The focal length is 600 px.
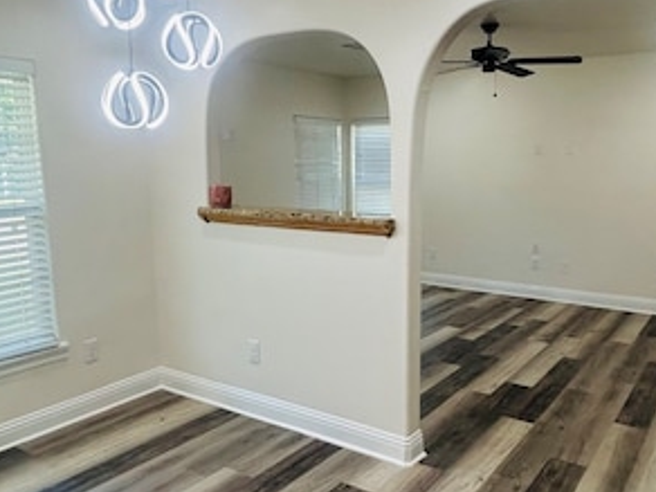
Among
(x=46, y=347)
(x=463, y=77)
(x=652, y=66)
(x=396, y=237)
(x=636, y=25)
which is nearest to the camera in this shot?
(x=396, y=237)

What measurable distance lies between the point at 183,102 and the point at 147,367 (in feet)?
5.54

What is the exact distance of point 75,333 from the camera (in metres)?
3.56

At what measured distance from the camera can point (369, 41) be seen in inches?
111

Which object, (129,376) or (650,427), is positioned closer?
(650,427)

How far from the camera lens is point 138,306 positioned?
12.7 ft

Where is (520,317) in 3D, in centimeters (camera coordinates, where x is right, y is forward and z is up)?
(183, 546, -68)

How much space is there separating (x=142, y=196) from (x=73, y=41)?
0.94 metres

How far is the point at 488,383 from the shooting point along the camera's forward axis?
154 inches

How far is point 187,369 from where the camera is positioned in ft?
12.7

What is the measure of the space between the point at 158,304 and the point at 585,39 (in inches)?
155

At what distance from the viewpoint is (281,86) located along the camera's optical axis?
239 inches

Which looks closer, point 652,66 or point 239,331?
point 239,331

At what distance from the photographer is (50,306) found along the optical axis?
345 centimetres

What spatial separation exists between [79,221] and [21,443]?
1218 mm

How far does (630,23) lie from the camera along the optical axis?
13.8 feet

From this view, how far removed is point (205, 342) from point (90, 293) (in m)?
0.71

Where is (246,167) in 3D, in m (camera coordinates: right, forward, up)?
(-0.74, 5.74, 0.74)

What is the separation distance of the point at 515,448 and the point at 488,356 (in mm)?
1463

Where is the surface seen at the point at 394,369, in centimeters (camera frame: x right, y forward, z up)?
(34, 293, -61)

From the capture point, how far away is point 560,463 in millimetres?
2865

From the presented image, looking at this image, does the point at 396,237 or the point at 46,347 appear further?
the point at 46,347

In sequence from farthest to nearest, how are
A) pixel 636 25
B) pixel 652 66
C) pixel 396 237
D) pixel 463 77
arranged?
pixel 463 77 → pixel 652 66 → pixel 636 25 → pixel 396 237
